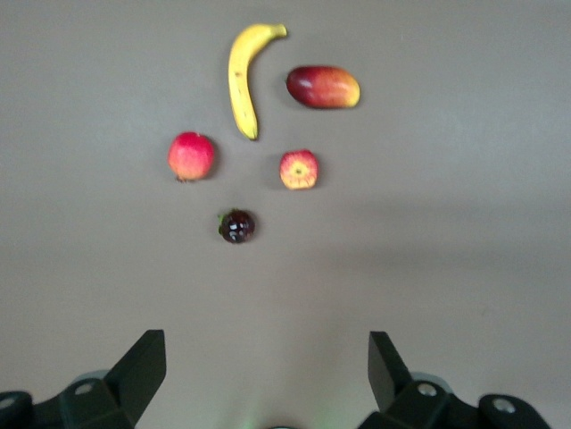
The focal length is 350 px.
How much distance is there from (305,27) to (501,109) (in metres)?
0.37

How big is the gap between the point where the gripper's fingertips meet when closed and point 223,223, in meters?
0.45

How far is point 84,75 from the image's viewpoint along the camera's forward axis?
0.60 meters

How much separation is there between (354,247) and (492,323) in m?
0.32

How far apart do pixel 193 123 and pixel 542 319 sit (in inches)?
29.76

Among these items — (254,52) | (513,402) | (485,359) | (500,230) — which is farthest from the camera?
(485,359)

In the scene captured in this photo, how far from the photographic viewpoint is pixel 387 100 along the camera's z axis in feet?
1.97

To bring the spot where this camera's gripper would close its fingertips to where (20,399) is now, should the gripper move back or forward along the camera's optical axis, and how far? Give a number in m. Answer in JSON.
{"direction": "back", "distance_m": 0.066}

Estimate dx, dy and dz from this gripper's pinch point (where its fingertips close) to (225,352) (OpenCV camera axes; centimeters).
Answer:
(-11.5, 20.5, 52.3)

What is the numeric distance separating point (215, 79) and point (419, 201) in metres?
0.42

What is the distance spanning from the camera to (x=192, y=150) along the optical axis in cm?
55.7

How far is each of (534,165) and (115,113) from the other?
0.75 metres

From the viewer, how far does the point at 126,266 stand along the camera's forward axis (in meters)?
0.66

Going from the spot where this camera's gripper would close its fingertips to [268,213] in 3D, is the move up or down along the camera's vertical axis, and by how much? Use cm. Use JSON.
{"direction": "up", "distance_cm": 7.2}

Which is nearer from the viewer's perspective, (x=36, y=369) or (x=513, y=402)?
(x=513, y=402)

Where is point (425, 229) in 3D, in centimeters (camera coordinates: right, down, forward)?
(25.3, 2.0, 63.7)

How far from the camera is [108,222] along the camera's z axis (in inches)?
25.36

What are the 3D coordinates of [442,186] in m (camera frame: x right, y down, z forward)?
(0.280, -0.058, 0.623)

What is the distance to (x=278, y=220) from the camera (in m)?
0.64

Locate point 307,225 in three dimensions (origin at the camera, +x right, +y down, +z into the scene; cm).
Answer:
(3.5, 1.3, 64.0)

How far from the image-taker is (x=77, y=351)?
2.271 ft

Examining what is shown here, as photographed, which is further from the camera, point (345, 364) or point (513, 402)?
point (345, 364)

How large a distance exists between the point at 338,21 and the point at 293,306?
51.3cm

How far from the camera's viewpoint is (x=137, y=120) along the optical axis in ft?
2.00

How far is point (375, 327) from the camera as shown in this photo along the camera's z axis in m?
0.67

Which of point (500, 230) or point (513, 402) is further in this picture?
point (500, 230)

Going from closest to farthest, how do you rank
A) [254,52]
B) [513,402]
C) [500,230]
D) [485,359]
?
[513,402], [254,52], [500,230], [485,359]
